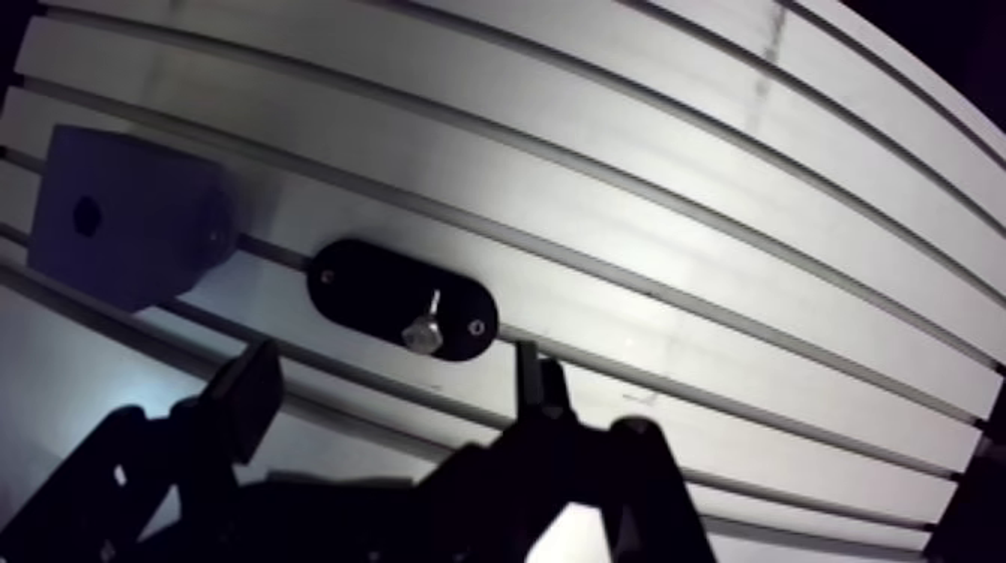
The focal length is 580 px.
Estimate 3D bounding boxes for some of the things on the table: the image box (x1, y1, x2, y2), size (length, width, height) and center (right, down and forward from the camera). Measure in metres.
purple plastic block: [28, 126, 237, 311]; [0.096, 0.076, 0.071]; [-0.187, -0.036, 0.253] m

